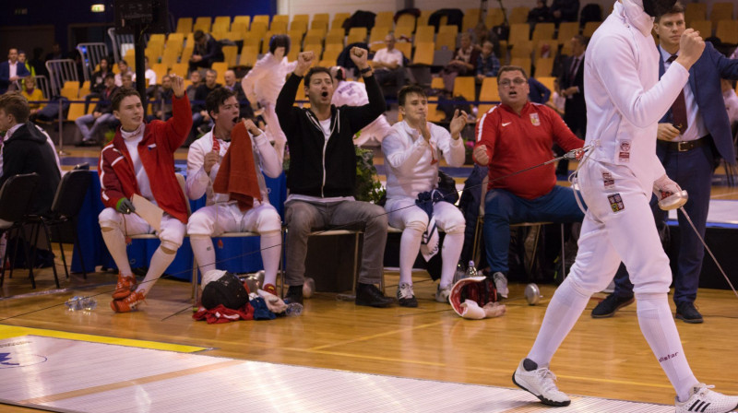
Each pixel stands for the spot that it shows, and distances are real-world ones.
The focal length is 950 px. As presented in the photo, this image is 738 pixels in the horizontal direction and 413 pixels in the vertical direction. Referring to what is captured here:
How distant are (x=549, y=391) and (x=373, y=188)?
298 centimetres

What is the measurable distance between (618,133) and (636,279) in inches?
18.1

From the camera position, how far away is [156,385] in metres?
3.46

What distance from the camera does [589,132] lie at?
3092 mm

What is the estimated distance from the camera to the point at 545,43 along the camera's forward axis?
12.5 metres

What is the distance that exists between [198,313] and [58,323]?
0.73m

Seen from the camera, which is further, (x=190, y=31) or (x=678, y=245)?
(x=190, y=31)

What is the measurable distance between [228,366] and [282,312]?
1287 millimetres

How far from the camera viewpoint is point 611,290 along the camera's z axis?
569cm

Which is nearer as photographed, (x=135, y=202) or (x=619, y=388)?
(x=619, y=388)

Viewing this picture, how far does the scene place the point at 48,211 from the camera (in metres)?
6.13

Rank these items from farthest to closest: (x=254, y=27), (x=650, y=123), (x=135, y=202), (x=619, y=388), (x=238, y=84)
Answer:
(x=254, y=27) → (x=238, y=84) → (x=135, y=202) → (x=619, y=388) → (x=650, y=123)

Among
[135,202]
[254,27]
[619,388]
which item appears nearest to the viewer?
[619,388]

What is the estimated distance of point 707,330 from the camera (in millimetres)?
4504

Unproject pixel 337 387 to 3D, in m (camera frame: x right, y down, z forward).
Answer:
(-0.11, 0.65, 3.40)

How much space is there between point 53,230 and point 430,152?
3271 mm

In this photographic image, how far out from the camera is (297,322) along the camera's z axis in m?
4.92

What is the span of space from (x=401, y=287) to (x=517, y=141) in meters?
1.08

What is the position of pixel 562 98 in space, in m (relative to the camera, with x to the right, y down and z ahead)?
(2.21, -1.24, 10.85)

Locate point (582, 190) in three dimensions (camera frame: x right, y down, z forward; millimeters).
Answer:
(692, -52, 3080)

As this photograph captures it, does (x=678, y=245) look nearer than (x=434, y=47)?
Yes

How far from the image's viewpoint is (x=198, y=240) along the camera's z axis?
5312mm

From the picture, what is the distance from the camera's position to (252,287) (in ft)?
17.5
